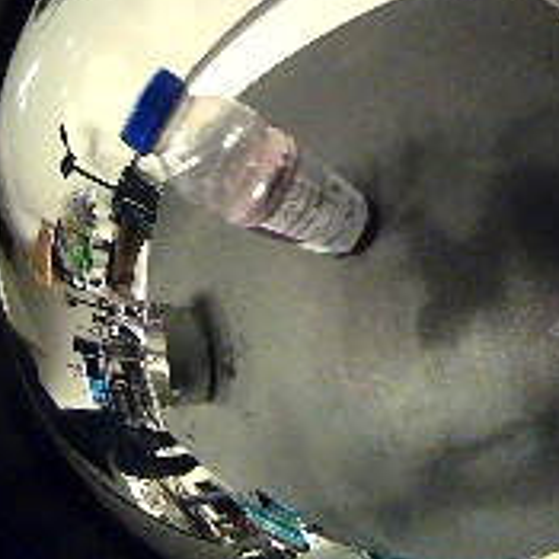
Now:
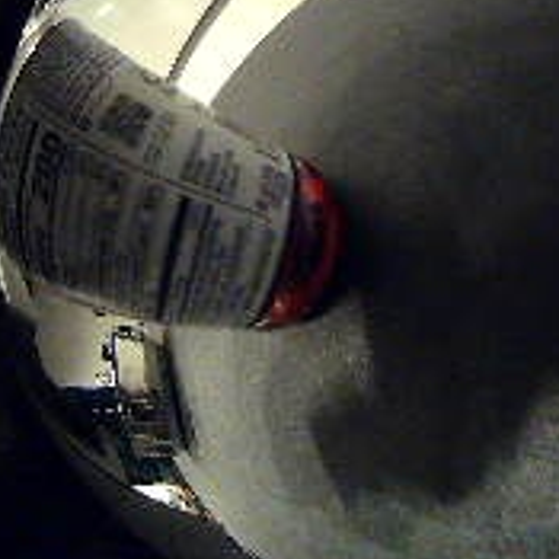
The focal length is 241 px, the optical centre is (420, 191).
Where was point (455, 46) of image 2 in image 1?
[417, 142]
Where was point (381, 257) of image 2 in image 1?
[386, 225]
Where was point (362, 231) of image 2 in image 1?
[378, 216]
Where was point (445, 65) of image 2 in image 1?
[412, 152]
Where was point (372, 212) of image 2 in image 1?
[382, 210]
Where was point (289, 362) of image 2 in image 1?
[341, 274]
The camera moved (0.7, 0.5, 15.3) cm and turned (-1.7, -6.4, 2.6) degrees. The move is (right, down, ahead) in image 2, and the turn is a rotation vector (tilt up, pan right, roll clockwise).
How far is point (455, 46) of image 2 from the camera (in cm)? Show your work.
Match in image 1: (417, 142)
Lens distortion: too large to triangulate
Depth by eye ≈ 9.7 cm
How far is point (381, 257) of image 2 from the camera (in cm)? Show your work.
Match in image 1: (386, 225)
Lens distortion: small
With the camera's turn undone = (386, 225) rotated by (1.7, 6.4, -2.6) degrees = (415, 218)
Disparity in y = 218 − 257 = -39 px
Pixels from centre = 218 − 191 = 27 px
Depth = (focal length × move down − pixels from centre × move ahead) / disparity = (241 × 0.5 − 27 × 15.3) / (-39) = (120.5 − 413.1) / (-39) = -292.6 / (-39) = 7.5 cm
